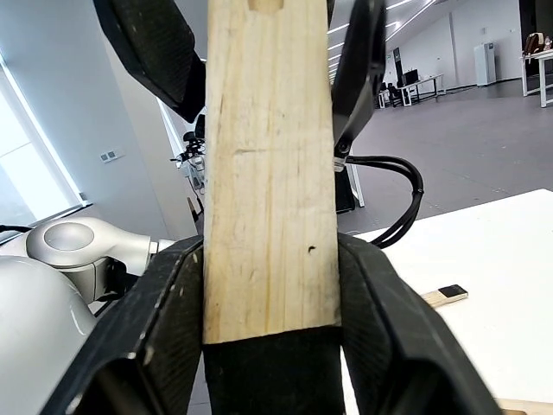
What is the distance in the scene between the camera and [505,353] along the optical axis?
12.64 inches

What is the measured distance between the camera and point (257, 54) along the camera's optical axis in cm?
8.9

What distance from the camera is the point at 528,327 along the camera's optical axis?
33.9 centimetres

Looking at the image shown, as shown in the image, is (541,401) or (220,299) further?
(541,401)

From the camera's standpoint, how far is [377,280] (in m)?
0.062

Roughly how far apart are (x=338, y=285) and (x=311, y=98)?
0.062 m

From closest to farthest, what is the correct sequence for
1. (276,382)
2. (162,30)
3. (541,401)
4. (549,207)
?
1. (276,382)
2. (162,30)
3. (541,401)
4. (549,207)

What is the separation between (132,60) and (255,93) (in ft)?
0.153

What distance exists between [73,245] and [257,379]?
12.30 inches

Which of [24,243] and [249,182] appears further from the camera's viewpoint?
[24,243]

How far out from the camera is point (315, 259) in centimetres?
8.1

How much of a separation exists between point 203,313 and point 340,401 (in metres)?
0.049

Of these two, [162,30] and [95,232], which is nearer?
[162,30]

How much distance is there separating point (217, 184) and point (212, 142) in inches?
0.56

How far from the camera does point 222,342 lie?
7.6 centimetres

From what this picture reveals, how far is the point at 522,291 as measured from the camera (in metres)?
0.389

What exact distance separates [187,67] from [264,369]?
0.122 meters

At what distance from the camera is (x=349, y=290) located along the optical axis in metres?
0.072

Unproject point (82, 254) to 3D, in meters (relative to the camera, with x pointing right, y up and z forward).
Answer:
(-0.215, -0.034, 0.296)

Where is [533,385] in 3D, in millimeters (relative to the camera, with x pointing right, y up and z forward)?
(285, -176, 279)

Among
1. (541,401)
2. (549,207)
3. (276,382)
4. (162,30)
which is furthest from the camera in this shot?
(549,207)

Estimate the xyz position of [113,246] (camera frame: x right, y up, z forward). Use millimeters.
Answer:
(-191, -27, 314)

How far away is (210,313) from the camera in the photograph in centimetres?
7.7
